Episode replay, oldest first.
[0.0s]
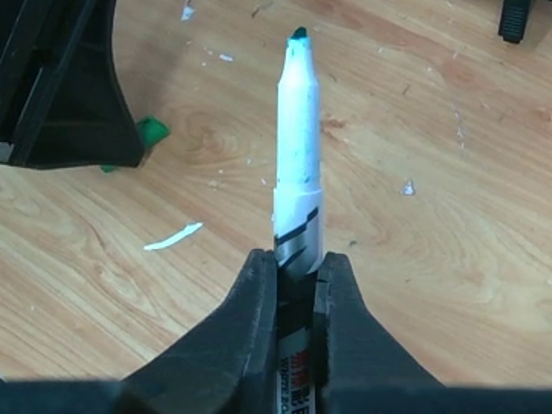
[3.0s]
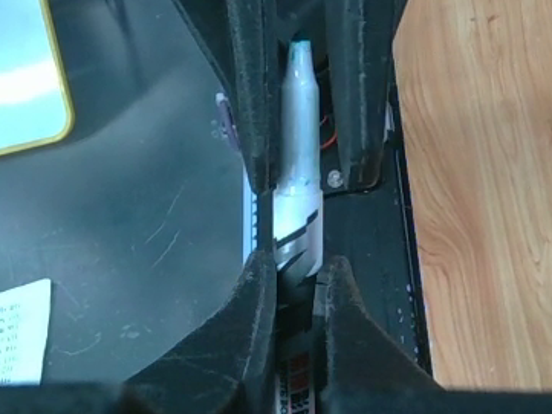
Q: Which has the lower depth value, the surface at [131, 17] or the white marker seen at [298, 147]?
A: white marker seen at [298, 147]
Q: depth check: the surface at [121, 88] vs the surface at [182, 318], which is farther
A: surface at [121, 88]
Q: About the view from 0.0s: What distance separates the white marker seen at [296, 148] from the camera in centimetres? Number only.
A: 12.5
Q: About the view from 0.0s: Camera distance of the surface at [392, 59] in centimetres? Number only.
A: 34.9
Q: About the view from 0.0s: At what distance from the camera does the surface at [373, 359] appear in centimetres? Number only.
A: 8.6
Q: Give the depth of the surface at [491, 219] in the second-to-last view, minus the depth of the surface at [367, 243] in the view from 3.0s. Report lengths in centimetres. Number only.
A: -17.6
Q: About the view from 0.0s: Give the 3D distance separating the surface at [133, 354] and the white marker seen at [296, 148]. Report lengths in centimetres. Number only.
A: 24.6
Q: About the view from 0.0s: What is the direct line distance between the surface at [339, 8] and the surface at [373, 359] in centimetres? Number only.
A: 31.0
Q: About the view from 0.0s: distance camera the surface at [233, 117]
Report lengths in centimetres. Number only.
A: 36.4
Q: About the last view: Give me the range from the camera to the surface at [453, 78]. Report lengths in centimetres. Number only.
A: 52.5
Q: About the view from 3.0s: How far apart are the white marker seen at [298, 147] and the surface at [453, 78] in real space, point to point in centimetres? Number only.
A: 43.4
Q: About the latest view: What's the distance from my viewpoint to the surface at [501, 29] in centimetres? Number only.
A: 52.8
